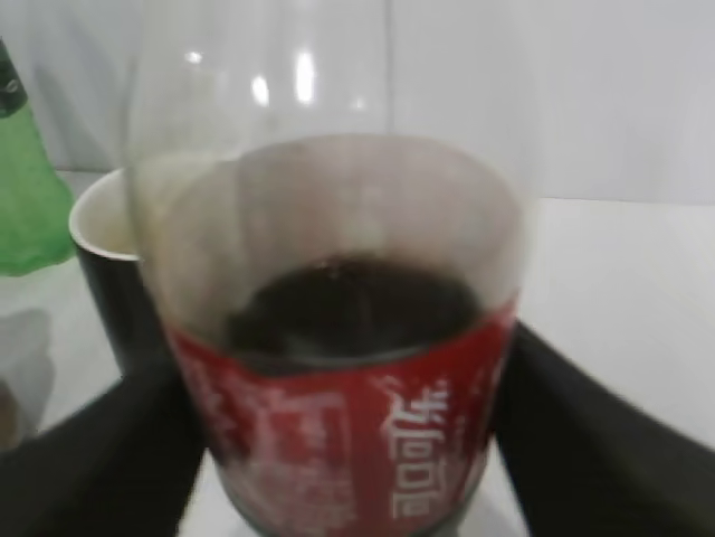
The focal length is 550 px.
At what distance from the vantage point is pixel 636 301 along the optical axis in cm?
25.9

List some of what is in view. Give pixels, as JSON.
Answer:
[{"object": "label", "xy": [348, 448]}]

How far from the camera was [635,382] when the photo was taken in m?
0.226

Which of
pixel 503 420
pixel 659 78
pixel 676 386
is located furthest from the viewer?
pixel 659 78

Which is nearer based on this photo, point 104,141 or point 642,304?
point 642,304

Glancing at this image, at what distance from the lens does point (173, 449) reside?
0.263 feet

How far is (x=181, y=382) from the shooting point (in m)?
0.093

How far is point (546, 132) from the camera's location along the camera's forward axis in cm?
32.2

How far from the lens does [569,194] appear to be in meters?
0.336

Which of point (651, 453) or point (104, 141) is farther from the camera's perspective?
point (104, 141)

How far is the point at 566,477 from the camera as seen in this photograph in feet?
0.229

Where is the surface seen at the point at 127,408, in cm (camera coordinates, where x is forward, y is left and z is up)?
(8.2, 3.5, -2.4)

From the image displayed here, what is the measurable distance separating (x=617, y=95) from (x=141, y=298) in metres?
0.263

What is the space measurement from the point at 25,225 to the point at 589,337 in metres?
0.283

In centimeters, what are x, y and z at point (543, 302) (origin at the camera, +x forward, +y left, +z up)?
(26.2, -8.7, -2.6)

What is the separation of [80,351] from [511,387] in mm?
224

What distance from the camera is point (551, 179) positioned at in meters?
0.336

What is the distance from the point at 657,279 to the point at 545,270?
52mm
